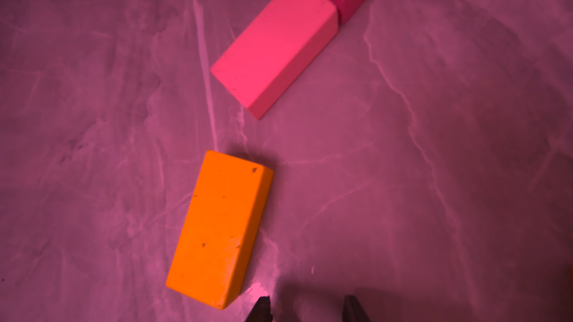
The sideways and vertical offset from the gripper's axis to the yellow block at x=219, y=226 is 4.0 cm to the left and 3.0 cm up.
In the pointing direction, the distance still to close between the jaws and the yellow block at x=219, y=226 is 1.5 cm.
